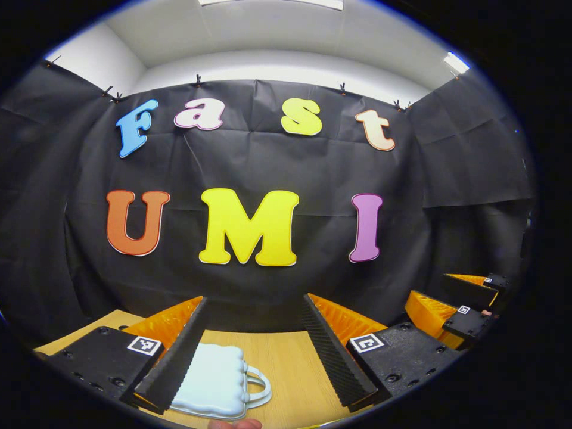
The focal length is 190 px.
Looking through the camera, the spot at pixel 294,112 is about 28.4 inches away.
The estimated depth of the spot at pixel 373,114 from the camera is 31.6 inches.
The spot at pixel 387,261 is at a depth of 28.3 inches.
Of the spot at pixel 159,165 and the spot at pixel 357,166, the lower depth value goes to the spot at pixel 159,165.
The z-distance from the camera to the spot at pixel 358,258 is 27.4 inches.
